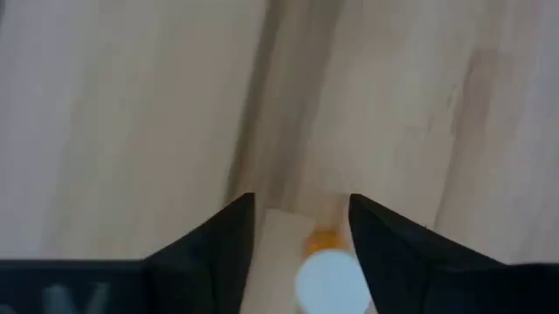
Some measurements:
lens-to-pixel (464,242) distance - 22.8 cm
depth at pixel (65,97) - 20.3 cm
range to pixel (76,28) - 20.3 cm
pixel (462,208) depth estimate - 22.8 cm
